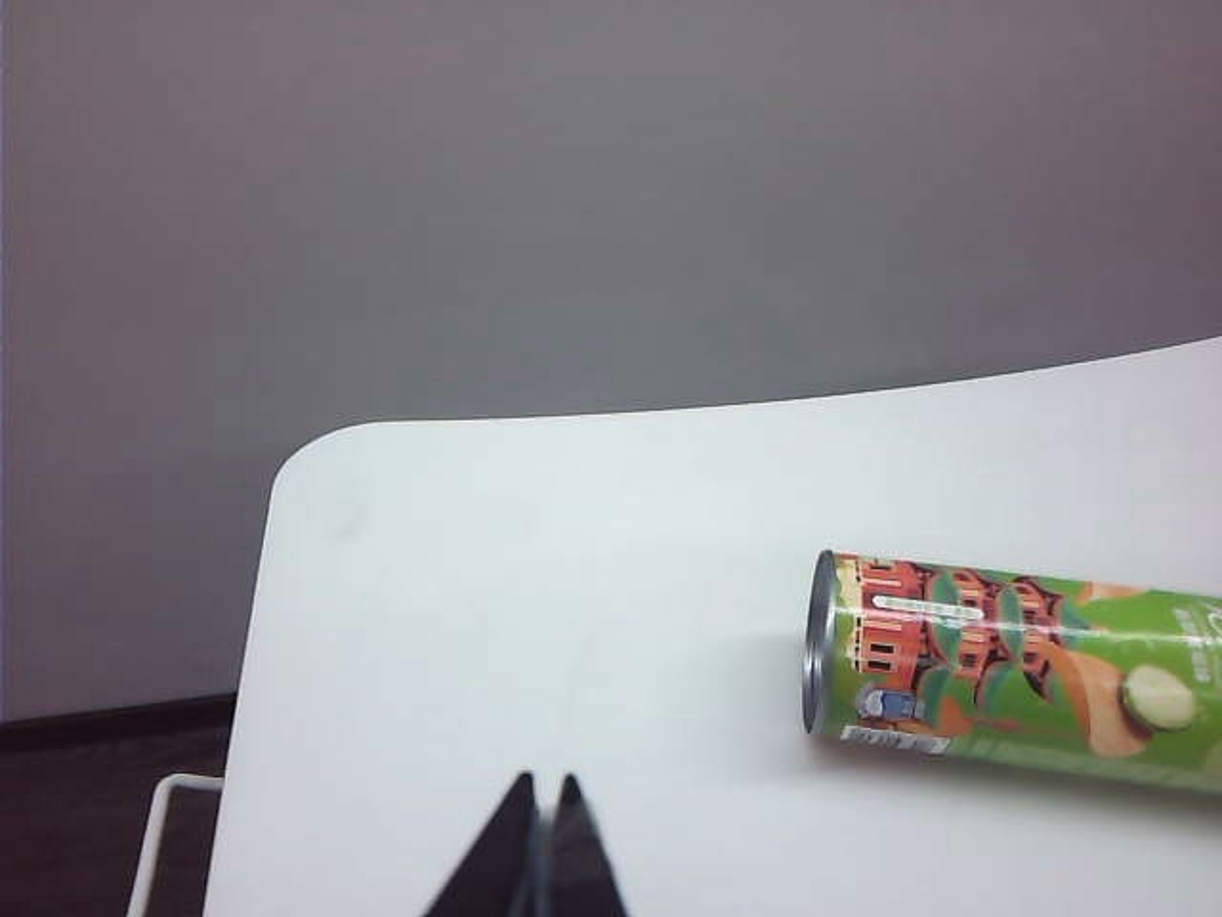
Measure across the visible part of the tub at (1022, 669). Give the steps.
Physical size ~ 6.2 cm
Edge pixels: (1006, 763), (1030, 576)
Size in the image = sqrt((1030 - 1006)**2 + (763 - 576)**2) = 189 px
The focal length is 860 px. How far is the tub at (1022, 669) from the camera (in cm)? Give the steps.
Depth = focal length * physical size / size in the image = 860 * 6.2 / 189 = 28.2 cm
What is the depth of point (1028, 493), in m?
0.432
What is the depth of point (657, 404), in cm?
91.3
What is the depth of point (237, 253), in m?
0.721
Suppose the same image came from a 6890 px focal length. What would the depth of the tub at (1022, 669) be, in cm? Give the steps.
Depth = focal length * physical size / size in the image = 6890 * 6.2 / 189 = 226.0 cm
